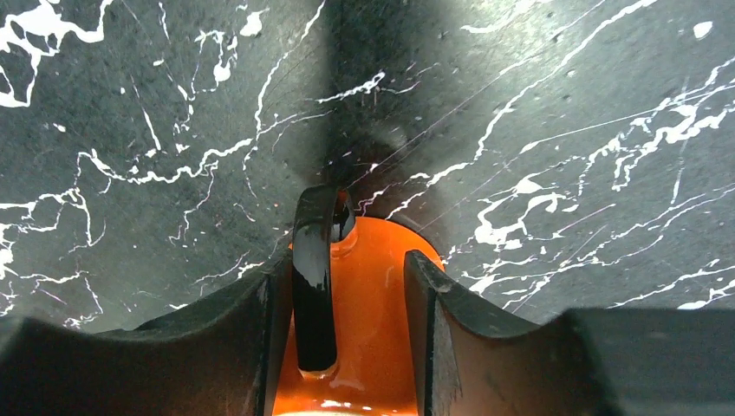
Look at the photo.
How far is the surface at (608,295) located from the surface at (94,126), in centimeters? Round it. It's about 26 cm.
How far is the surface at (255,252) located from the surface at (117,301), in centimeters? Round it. It's about 11 cm.
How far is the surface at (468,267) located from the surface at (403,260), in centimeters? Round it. It's about 5 cm.
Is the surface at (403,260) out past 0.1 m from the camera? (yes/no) Yes.
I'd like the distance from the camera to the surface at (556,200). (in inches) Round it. The camera is 6 in from the surface at (556,200).
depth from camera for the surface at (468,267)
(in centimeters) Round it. It's roughly 19 cm from the lens.
